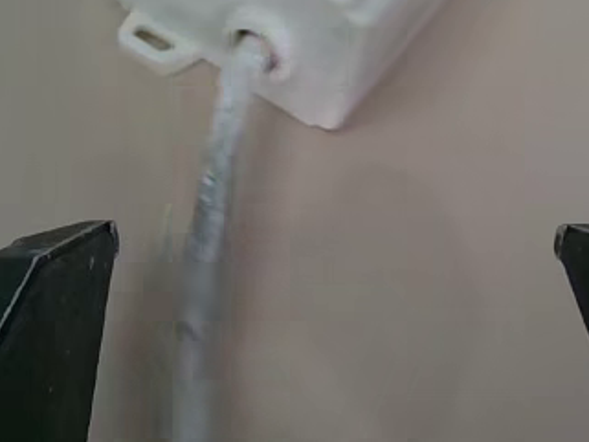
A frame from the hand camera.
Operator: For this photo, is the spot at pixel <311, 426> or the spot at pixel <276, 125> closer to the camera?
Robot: The spot at pixel <311, 426>
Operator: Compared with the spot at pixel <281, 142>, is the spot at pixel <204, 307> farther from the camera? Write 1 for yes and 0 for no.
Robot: 0
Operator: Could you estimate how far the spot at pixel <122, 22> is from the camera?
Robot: 172 mm
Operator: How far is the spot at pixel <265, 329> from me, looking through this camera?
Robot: 136 mm
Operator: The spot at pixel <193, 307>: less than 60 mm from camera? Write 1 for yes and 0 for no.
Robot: 0
